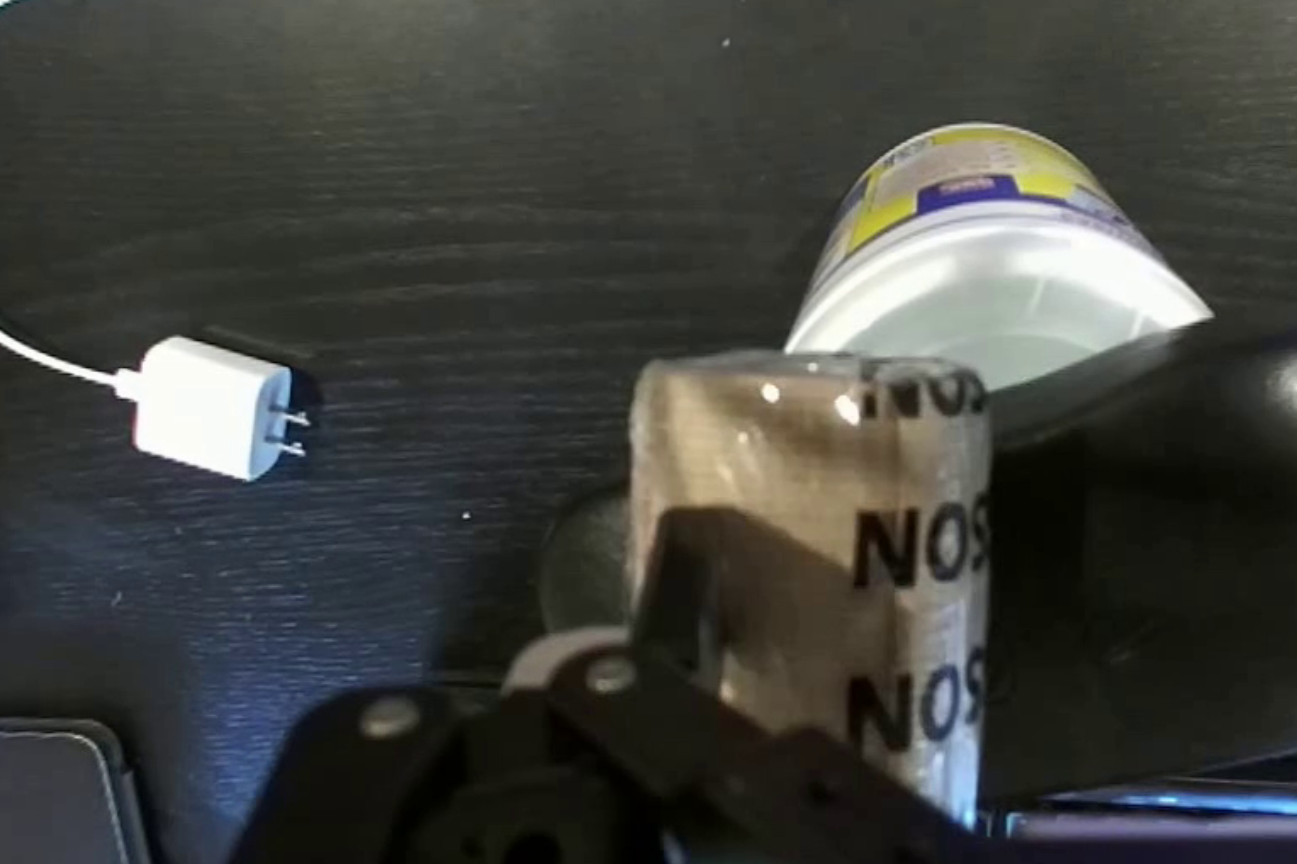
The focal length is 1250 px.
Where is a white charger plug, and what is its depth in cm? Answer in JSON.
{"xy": [211, 392], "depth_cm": 45.4}
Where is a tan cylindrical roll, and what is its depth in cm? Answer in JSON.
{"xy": [830, 443], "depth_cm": 15.2}
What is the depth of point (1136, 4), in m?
0.412
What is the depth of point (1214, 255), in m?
0.437
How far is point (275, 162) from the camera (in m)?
0.450
